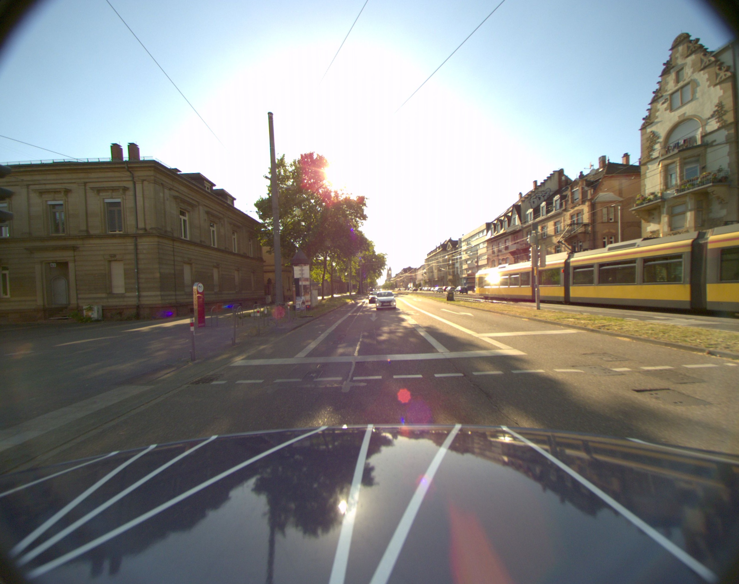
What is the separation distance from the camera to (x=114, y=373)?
5778 mm

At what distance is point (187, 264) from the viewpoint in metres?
19.1

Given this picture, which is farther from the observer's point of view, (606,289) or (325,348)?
(606,289)

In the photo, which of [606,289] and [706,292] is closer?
[706,292]

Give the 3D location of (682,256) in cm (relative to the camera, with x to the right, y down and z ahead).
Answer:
(1249, -155, 1042)

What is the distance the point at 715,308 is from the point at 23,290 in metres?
35.2

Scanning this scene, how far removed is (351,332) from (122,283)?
53.8ft

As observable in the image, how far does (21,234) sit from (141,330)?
520 inches

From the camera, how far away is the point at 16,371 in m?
5.82

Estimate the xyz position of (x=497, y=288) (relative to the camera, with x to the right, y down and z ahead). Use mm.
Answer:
(12552, -629, 25677)

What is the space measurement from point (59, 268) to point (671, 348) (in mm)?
29749

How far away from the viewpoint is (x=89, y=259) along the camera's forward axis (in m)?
16.3

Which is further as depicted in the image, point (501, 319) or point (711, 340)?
point (501, 319)

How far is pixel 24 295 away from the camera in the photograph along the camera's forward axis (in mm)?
16451

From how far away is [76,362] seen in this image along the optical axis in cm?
673

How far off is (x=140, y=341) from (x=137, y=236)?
10.5 m

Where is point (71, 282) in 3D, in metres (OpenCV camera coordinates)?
(-20.54, -0.85, 17.81)

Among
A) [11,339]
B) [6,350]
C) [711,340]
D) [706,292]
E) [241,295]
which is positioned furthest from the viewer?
[241,295]

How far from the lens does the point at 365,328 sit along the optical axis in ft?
38.2

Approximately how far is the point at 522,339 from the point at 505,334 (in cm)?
80

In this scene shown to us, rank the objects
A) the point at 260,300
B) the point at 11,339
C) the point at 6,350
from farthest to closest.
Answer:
the point at 260,300 → the point at 11,339 → the point at 6,350

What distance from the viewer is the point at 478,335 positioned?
28.5 ft

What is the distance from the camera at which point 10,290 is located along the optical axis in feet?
55.1
